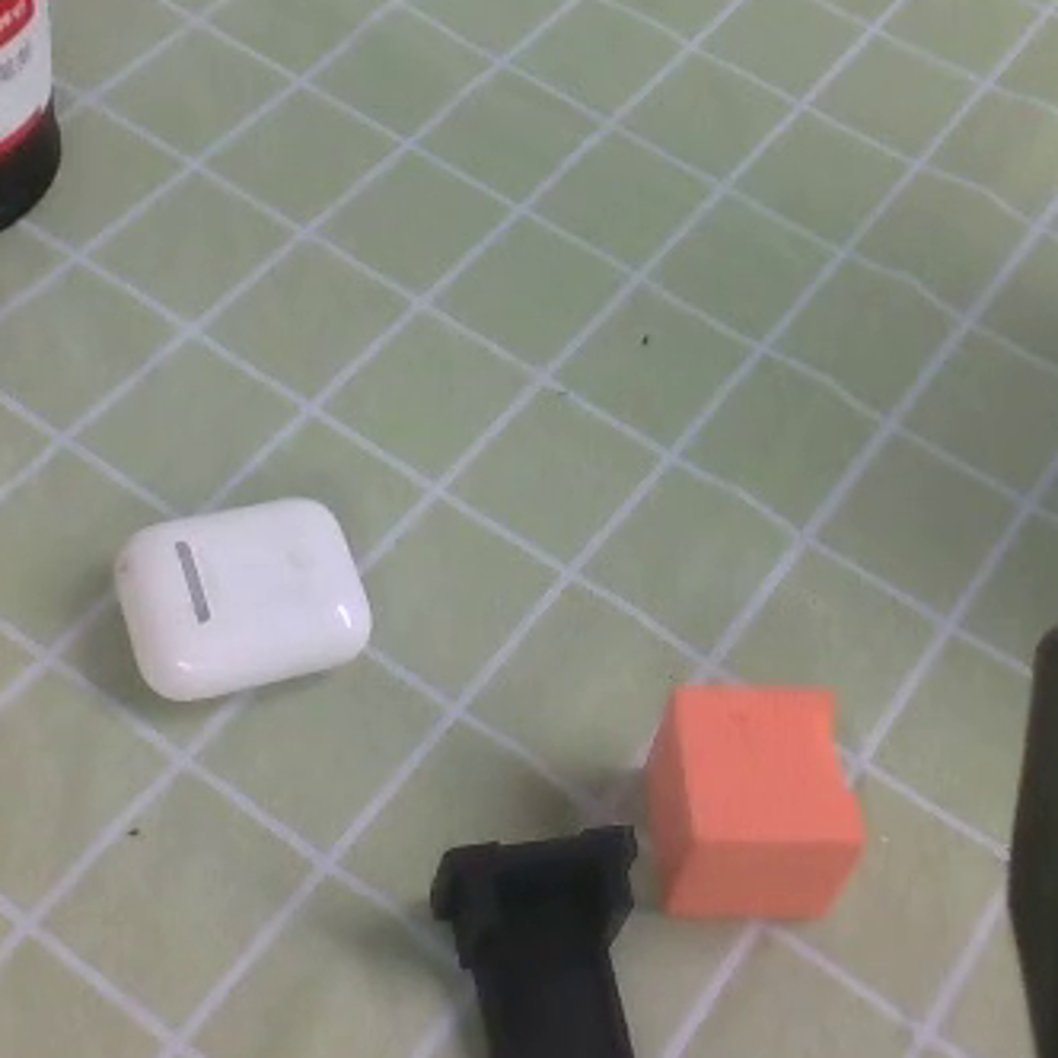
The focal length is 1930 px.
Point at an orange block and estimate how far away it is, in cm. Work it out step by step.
Location: (747, 801)
Opposite edges: (755, 686), (755, 919)
Size in pixels = 919 - 686 = 233 px
Real size ≈ 5.0 cm
Depth = focal length · real size / size in pixels = 1930 · 5.0 / 233 = 41.4 cm
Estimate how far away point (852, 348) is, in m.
0.54
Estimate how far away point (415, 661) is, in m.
0.46
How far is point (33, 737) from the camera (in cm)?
43.5
